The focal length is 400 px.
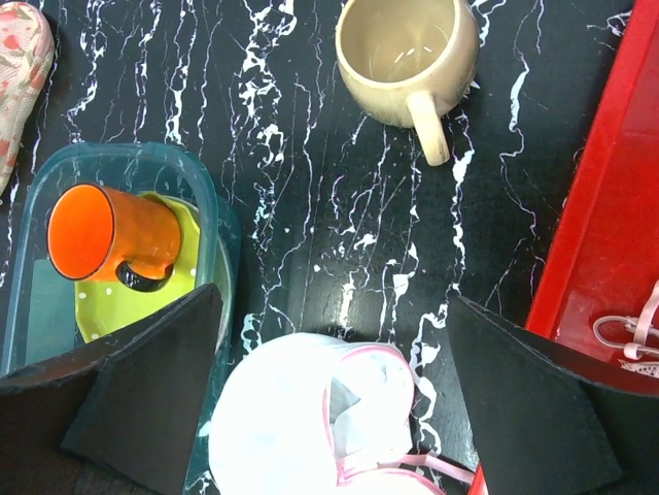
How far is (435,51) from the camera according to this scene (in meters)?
0.331

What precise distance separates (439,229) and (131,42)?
443 millimetres

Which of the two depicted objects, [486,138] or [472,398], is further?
[486,138]

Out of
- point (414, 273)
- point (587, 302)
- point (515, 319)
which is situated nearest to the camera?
point (587, 302)

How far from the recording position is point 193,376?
0.399ft

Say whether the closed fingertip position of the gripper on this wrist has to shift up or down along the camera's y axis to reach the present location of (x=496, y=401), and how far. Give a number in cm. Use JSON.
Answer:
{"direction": "down", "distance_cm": 1.9}

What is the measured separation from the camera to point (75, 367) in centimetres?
7.6

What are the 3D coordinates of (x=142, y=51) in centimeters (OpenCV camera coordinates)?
(-23.2, -24.4, 48.5)

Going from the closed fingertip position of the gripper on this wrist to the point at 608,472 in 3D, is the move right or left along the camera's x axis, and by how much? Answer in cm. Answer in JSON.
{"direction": "right", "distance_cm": 4.6}

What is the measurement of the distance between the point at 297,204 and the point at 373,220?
0.079m

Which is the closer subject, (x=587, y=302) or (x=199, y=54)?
(x=587, y=302)

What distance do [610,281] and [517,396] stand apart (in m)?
0.243

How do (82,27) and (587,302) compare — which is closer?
(587,302)

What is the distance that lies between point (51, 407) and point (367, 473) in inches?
12.10

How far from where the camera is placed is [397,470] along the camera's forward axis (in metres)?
0.312

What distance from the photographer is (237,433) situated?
1.139 ft

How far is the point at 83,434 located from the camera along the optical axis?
2.74 inches

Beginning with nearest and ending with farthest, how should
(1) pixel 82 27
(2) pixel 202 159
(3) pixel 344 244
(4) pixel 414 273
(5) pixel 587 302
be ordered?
(5) pixel 587 302, (4) pixel 414 273, (3) pixel 344 244, (2) pixel 202 159, (1) pixel 82 27

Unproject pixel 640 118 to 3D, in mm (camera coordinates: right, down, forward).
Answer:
(217, -94, 281)

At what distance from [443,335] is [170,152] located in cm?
27.8

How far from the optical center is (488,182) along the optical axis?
1.062 feet

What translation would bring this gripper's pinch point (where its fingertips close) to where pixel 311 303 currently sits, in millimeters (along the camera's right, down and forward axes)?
(-19, 29, 228)

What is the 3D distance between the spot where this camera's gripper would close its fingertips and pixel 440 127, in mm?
174

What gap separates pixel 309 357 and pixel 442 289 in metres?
0.122

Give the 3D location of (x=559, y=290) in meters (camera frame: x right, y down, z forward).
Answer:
(0.130, 0.022, 0.231)

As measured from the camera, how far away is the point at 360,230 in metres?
0.363

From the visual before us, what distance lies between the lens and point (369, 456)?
0.324m
